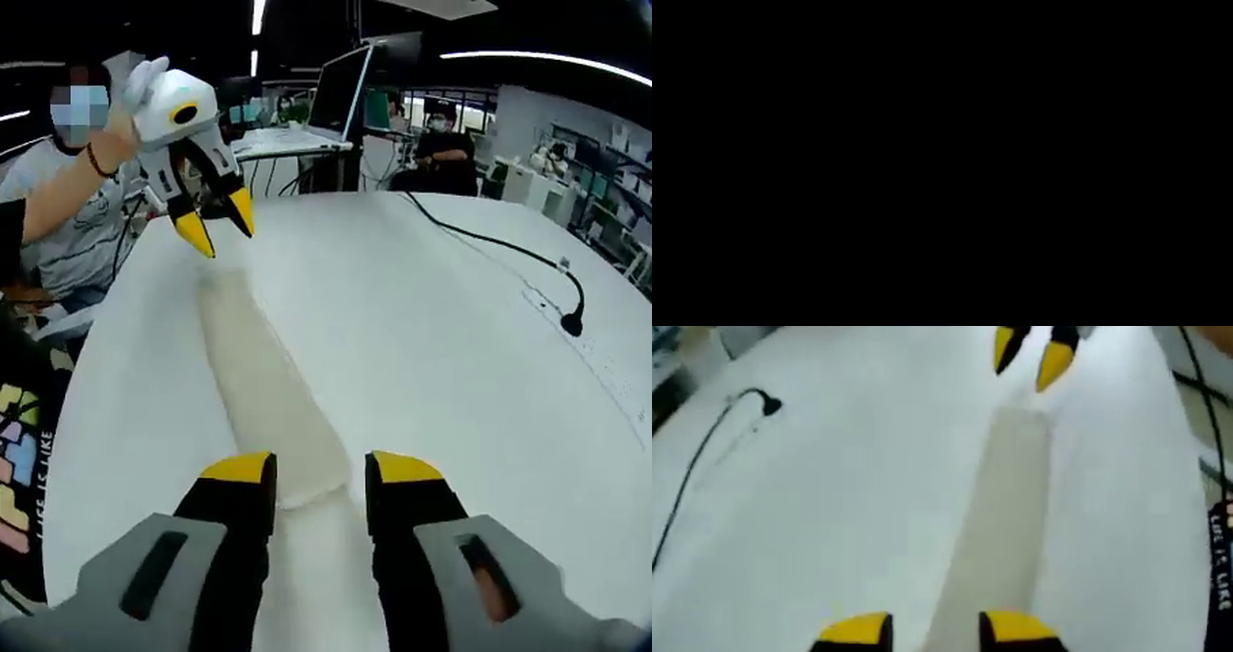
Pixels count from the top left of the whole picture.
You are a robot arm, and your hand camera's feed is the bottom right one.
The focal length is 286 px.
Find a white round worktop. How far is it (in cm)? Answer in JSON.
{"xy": [821, 505], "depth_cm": 25.5}
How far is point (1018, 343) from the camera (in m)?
0.246
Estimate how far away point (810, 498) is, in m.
0.263
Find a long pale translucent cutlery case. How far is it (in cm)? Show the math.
Location: (993, 529)
Opposite edges: (960, 531), (1039, 556)
Size in pixels = sqrt((1039 - 960)^2 + (556 - 531)^2) = 83 px
Real size ≈ 6.1 cm
Distance from the camera = focal length * real size / size in pixels = 286 * 6.1 / 83 = 21.0 cm
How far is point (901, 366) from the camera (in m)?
0.412
